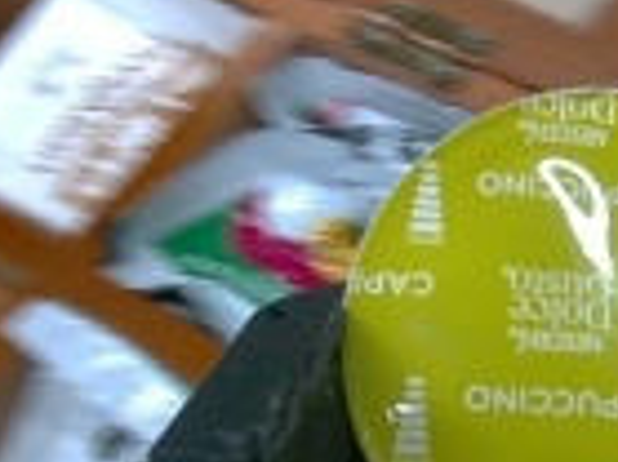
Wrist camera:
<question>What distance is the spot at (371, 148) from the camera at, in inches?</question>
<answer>7 in</answer>
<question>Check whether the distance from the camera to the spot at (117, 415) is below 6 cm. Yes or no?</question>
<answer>No</answer>
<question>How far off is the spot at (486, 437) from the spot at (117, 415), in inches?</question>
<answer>3 in</answer>
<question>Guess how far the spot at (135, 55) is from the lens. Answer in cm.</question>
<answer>20 cm</answer>
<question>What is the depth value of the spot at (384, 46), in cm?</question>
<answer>18 cm</answer>
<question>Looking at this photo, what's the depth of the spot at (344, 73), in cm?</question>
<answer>18 cm</answer>
